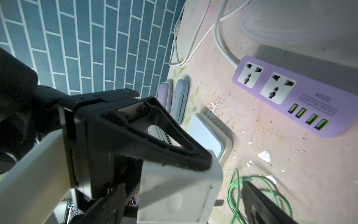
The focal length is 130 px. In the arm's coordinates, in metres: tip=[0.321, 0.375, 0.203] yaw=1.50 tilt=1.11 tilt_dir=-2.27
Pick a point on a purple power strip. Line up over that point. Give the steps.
Purple power strip: pixel (290, 96)
Where the gripper would land: (181, 187)
Error right in the picture ≈ 0.021 m
Error up in the picture ≈ 0.083 m
Picture right, in the arm's axes = (cos(yaw), sin(yaw)) = (cos(1.50), sin(1.50)) = (0.071, 0.997)
Picture up, in the arm's axes = (-sin(yaw), cos(yaw)) = (-0.997, 0.071)
Move = error right * picture right + error up * picture up = 0.021 * (0.071, 0.997) + 0.083 * (-0.997, 0.071) = (-0.081, 0.027) m
Target = tip + move = (0.321, 0.375) + (-0.081, 0.027) = (0.240, 0.402) m
Length of the move = sqrt((-0.081)^2 + 0.027^2) = 0.085 m
Lined up to begin with (within 0.02 m)? 0.085 >= 0.02, so no
